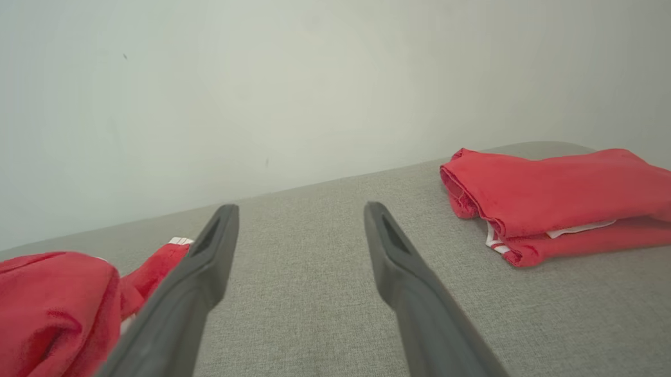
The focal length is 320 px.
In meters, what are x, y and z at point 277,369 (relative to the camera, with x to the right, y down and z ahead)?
(-0.039, 0.123, 0.204)

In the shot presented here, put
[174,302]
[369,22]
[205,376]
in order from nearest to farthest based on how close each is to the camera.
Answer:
[174,302] < [205,376] < [369,22]

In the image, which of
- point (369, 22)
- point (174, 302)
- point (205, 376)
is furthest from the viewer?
point (369, 22)

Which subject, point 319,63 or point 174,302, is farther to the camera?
point 319,63

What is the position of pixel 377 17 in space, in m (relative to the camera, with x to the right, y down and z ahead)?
(0.068, -0.282, 0.537)

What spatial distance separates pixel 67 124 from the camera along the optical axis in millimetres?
575

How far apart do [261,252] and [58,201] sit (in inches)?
24.30

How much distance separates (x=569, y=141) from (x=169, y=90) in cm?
76.2

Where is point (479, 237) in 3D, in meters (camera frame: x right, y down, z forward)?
(0.129, 0.045, 0.291)

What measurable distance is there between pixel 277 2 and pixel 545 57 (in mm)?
468

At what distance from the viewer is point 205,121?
586 mm

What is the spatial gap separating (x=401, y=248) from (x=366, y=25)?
53.5 centimetres

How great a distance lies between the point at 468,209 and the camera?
1.025ft

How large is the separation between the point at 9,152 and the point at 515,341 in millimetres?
899

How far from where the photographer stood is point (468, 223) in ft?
1.020

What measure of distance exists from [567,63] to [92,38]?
834mm

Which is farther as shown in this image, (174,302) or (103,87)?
(103,87)

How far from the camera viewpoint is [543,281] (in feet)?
0.779

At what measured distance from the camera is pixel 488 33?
555 mm

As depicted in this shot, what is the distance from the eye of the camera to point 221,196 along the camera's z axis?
2.116 ft

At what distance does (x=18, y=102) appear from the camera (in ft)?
1.818

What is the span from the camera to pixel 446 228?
12.15 inches

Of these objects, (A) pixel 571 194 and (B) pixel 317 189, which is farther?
(B) pixel 317 189
